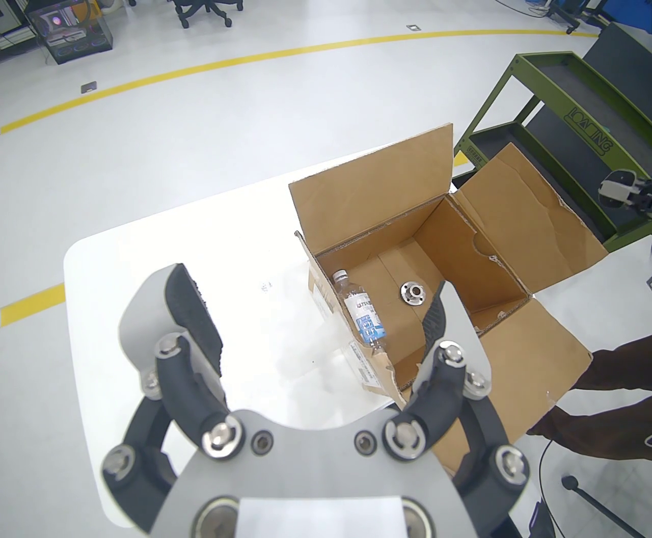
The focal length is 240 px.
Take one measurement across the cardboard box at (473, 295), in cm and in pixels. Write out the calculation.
Actual span ≈ 43.1 cm
Endpoints: (391, 145), (539, 417)
Span in the image = √((539 − 391)² + (417 − 145)²) = 310 px
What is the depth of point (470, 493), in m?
0.059
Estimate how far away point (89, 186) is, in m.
1.272
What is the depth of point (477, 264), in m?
0.465
